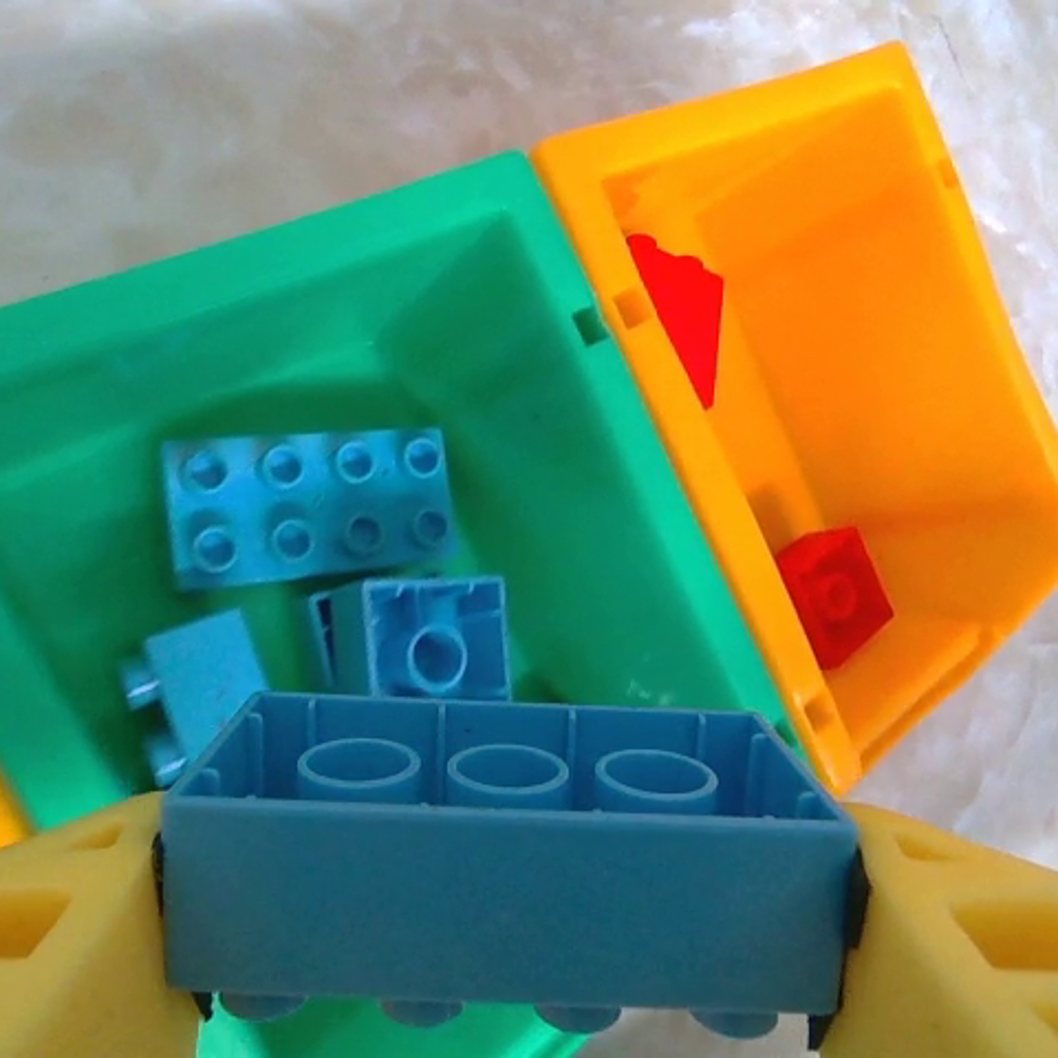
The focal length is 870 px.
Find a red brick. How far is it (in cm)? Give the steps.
Position in the image: (836, 591)
Edges: (813, 534), (861, 648)
Apparent span = sqrt((861 - 813)**2 + (648 - 534)**2) = 124 px
Physical span ~ 3.7 cm
Distance from the camera = focal length * physical span / apparent span = 870 * 3.7 / 124 = 26.0 cm
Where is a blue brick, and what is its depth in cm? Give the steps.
Position in the image: (505, 847)
Edges: (161, 850), (857, 860)
Apparent span = sqrt((857 - 161)**2 + (860 - 850)**2) = 696 px
Physical span ~ 6.2 cm
Distance from the camera = focal length * physical span / apparent span = 870 * 6.2 / 696 = 7.8 cm
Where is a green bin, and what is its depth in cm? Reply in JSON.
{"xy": [474, 265], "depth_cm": 16.9}
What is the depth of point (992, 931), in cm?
6.8
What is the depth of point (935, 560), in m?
0.256
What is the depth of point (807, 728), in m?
0.173
